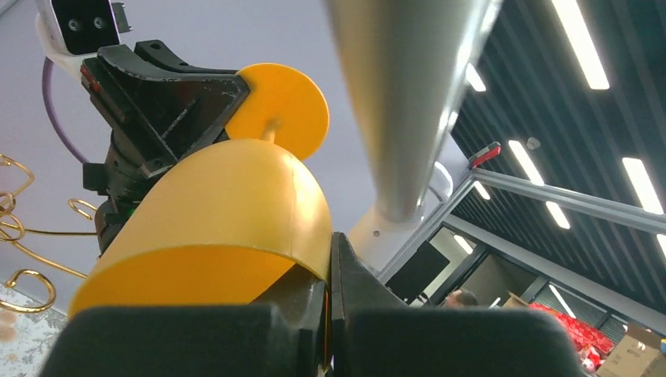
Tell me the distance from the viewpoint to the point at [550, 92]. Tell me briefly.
Looks like 2392 millimetres.
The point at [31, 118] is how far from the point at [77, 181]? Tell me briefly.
Around 145 millimetres.
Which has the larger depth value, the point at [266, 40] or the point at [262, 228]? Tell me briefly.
I think the point at [266, 40].
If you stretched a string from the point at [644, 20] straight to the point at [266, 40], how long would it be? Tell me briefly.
About 1827 millimetres.
